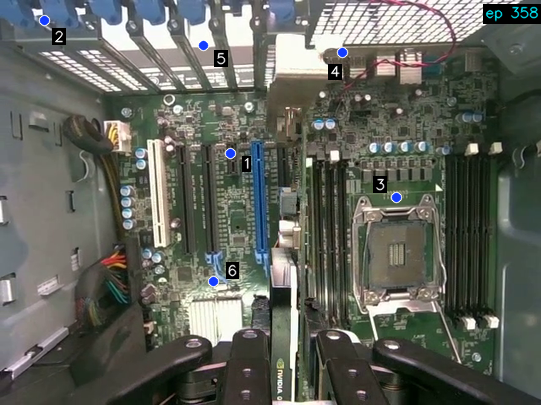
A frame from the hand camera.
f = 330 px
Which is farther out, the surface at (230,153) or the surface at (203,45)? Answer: surface at (230,153)
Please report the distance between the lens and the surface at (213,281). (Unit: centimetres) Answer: 28.3
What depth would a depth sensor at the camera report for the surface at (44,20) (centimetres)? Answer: 15.8
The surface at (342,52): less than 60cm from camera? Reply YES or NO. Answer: YES.
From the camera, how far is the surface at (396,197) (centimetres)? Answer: 28.3
